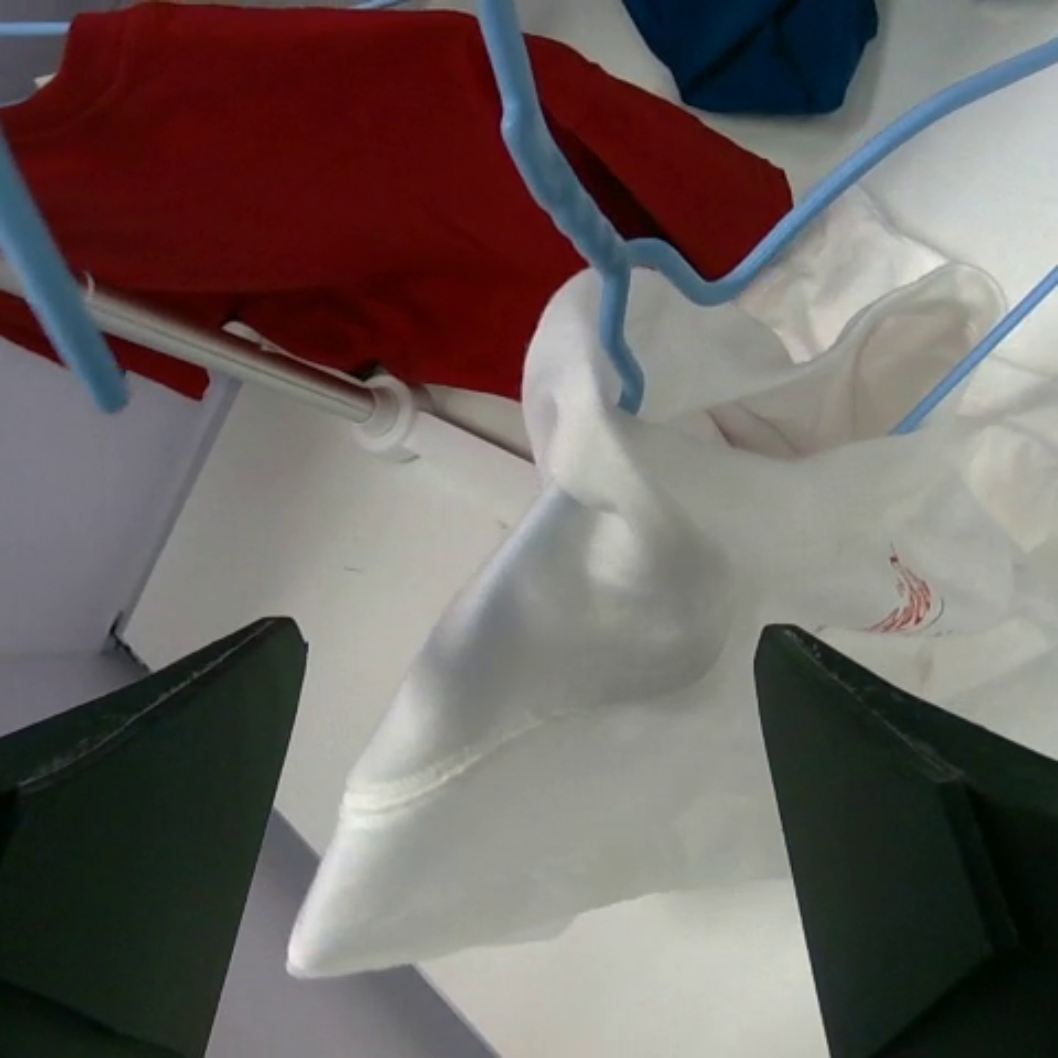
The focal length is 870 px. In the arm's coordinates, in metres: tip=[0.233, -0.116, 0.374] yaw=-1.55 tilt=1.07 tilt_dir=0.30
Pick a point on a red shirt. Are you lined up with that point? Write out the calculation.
Red shirt: pixel (296, 175)
Where the gripper would land if lowered straight down: (854, 647)
Offset right in the picture ≈ -0.203 m
Offset up in the picture ≈ 0.215 m
Picture right, in the arm's axes = (cos(yaw), sin(yaw)) = (cos(-1.55), sin(-1.55)) = (0.021, -1.000)
Picture up, in the arm's axes = (-sin(yaw), cos(yaw)) = (1.000, 0.021)
Move = offset right × picture right + offset up × picture up = -0.203 × (0.021, -1.000) + 0.215 × (1.000, 0.021) = (0.211, 0.208) m
Target = tip + move = (0.233, -0.116) + (0.211, 0.208) = (0.444, 0.092) m
Distance to move = √(0.211² + 0.208²) = 0.296 m
Lined up (within 0.02 m)? 0.296 ≥ 0.02, so no
